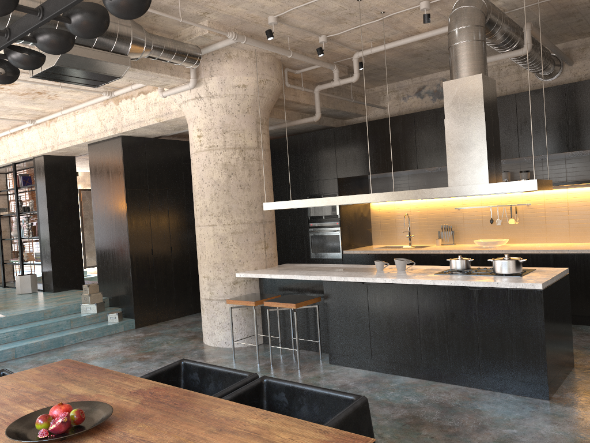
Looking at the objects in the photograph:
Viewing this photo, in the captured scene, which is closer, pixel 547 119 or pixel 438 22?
pixel 438 22

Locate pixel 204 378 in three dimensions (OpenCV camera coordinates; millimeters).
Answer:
(-564, 982, 3194)

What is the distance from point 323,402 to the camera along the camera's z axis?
2.61m

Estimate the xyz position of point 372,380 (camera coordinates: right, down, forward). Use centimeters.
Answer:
(74, 152, 488)

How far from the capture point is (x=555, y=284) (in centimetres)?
444

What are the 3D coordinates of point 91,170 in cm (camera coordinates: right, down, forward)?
(-338, -85, 852)

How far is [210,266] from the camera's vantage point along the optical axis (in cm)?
652

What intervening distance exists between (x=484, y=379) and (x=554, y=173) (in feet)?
13.8

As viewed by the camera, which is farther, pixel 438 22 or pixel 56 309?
pixel 56 309

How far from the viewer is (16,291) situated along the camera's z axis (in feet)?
33.5

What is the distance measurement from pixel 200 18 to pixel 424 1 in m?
2.39

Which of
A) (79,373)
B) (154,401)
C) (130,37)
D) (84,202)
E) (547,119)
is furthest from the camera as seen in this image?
(84,202)

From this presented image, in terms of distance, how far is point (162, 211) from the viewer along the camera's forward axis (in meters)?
8.47

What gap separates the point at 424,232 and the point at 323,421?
21.4ft

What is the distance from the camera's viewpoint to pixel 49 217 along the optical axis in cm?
950

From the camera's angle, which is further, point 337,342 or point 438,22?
point 438,22

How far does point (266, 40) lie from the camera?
6.29m

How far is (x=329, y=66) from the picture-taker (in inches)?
270

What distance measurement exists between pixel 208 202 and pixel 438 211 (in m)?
4.07

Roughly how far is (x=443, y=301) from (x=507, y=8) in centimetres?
351

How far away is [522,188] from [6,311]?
732cm

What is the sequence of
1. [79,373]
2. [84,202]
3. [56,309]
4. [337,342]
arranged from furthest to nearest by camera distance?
1. [84,202]
2. [56,309]
3. [337,342]
4. [79,373]

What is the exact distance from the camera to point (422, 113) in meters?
7.57
